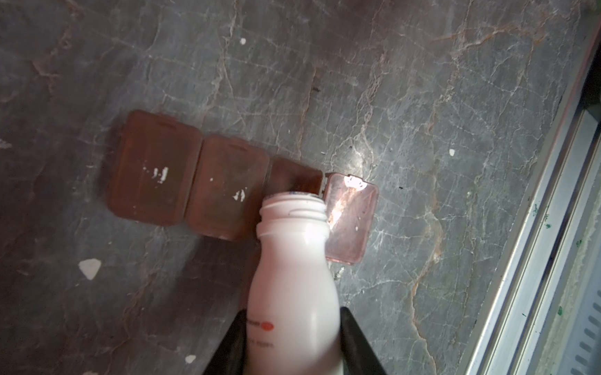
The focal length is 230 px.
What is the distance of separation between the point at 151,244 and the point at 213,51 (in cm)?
9.5

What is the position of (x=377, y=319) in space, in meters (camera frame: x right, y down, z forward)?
(0.049, 0.078, 0.149)

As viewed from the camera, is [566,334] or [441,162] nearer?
[441,162]

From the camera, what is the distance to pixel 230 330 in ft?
0.259

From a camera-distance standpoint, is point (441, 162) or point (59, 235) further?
point (441, 162)

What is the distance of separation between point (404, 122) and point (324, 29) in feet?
0.236

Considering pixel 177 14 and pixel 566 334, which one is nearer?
pixel 177 14

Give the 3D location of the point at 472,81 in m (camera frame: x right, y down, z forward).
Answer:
(0.121, -0.070, 0.169)

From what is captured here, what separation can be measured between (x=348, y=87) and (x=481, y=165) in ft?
0.374

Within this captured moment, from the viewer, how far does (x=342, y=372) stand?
7.8 cm

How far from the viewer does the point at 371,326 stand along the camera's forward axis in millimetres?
148

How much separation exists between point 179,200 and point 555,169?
0.276m

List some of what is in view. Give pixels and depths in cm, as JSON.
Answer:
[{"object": "white bottle", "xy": [293, 288], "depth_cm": 7.5}]

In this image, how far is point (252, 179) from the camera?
10.2 centimetres

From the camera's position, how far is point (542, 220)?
19.3cm

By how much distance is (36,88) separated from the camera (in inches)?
3.82

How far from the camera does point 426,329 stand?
160mm

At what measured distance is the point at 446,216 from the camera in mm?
164
